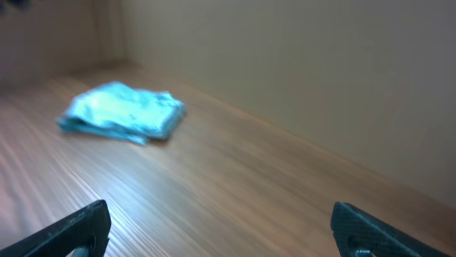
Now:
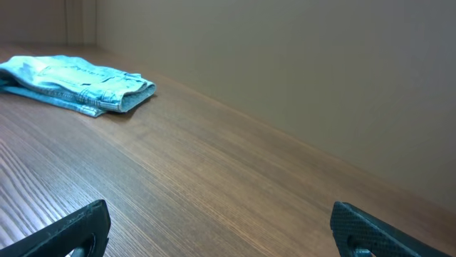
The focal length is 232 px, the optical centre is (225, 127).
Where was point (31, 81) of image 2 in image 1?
[94, 120]
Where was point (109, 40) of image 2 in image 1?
[138, 55]
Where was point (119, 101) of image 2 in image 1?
[160, 131]
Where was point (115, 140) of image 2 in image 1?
[162, 165]
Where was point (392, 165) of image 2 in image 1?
[393, 165]
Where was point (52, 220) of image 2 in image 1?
[137, 237]
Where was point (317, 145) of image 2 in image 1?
[327, 148]
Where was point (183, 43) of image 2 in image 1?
[203, 59]
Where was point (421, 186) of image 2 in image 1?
[419, 183]
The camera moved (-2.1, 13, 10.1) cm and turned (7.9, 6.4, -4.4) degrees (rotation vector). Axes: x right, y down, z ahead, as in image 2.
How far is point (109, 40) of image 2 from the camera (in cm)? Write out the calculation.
Match in image 1: (138, 55)
Lens distortion: small
With the camera's turn undone = (138, 55) rotated by (-7.9, -6.4, 4.4) degrees = (116, 79)
Shift in y = 79 - 40 = 39 px
Pixels from centre = 79 - 127 = -48 px
Depth = (focal length * move down - pixels from centre * move ahead) / shift = (232 * 13 - (-48) * 10.1) / 39 = (3016 - (-484.8)) / 39 = 3500.8 / 39 = 89.8 cm
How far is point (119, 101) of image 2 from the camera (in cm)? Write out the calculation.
Match in image 1: (160, 131)
Lens distortion: small
With the camera's turn undone = (160, 131) rotated by (-7.9, -6.4, 4.4) degrees = (129, 158)
Shift in y = 158 - 101 = 57 px
Pixels from centre = 158 - 127 = 31 px
Depth = (focal length * move down - pixels from centre * move ahead) / shift = (232 * 13 - 31 * 10.1) / 57 = (3016 - 313.1) / 57 = 2702.9 / 57 = 47.4 cm
